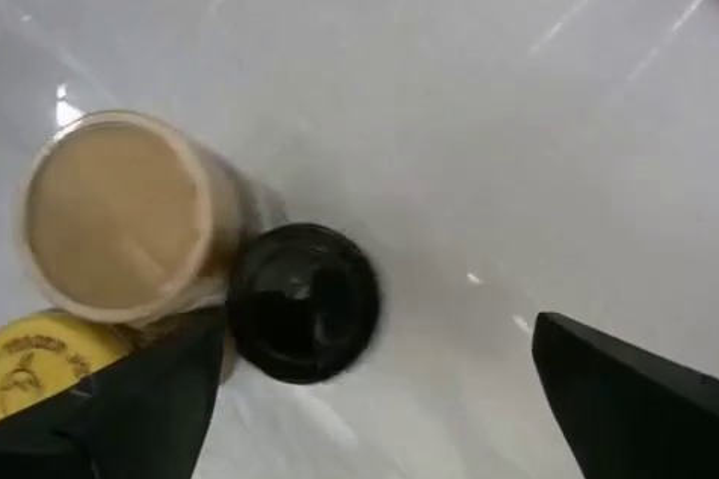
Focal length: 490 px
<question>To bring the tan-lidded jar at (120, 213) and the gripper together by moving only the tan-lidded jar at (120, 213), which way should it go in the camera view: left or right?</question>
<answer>right</answer>
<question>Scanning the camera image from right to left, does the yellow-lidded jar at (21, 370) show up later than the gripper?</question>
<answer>yes</answer>
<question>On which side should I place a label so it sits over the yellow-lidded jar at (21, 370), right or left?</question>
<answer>left</answer>
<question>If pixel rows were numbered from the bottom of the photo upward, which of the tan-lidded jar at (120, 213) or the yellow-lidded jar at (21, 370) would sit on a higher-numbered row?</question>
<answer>the tan-lidded jar</answer>
